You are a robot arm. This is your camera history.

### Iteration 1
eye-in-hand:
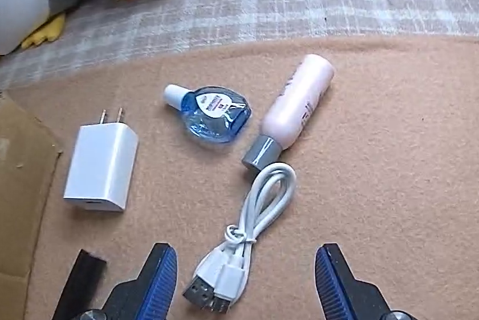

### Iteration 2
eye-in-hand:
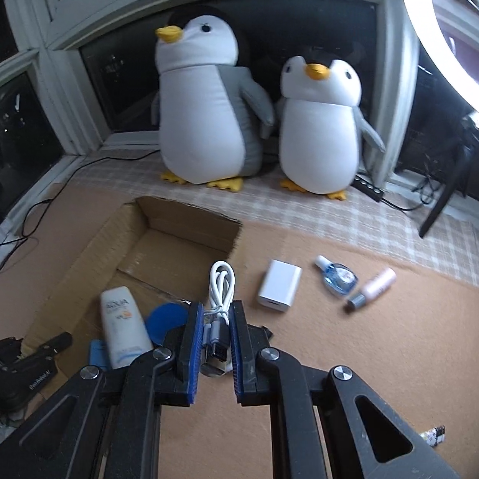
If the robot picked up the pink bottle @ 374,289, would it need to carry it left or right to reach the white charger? Left
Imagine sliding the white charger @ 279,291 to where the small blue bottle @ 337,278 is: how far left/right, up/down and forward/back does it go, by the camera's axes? Right 71 mm; up 11 mm; forward 4 mm
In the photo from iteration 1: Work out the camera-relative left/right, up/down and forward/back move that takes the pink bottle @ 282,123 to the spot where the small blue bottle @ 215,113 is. Left 34 mm; up 7 mm; forward 10 mm
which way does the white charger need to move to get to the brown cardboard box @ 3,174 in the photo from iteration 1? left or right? Left
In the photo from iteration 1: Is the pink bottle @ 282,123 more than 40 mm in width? No
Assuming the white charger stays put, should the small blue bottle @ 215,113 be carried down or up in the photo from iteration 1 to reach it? Down
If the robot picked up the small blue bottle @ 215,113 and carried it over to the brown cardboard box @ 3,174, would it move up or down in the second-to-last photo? Down
